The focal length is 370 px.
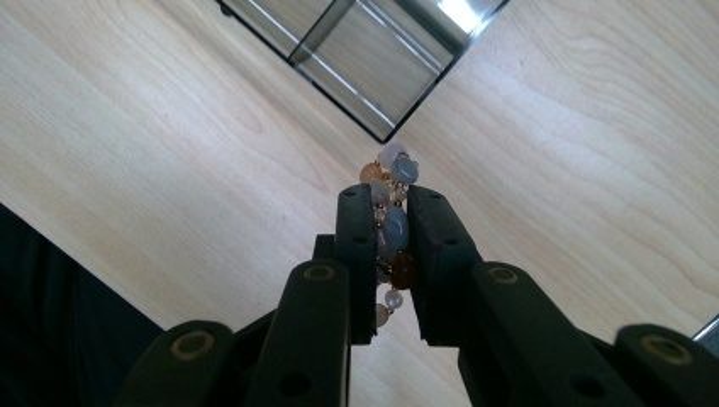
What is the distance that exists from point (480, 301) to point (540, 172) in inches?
6.56

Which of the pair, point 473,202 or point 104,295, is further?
point 104,295

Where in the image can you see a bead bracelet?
[390,224]

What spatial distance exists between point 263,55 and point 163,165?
0.085 metres

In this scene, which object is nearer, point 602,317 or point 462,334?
point 462,334

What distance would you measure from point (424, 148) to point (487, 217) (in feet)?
0.179

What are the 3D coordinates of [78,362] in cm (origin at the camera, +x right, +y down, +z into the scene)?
(-21.4, 12.2, 28.0)

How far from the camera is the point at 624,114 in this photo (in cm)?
20.3

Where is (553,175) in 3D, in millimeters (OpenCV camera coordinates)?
(111, -16, 209)

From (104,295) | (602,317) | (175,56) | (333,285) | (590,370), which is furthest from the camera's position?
(104,295)

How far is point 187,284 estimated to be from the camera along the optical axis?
0.726ft

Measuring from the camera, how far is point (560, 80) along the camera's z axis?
201 millimetres

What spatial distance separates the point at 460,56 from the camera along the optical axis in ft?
0.655

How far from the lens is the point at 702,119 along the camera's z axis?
0.204 meters

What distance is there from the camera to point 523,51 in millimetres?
199

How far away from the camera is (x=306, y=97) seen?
204mm

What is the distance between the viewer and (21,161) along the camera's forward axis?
21.2 cm

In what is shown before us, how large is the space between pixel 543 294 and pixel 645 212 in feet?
0.647
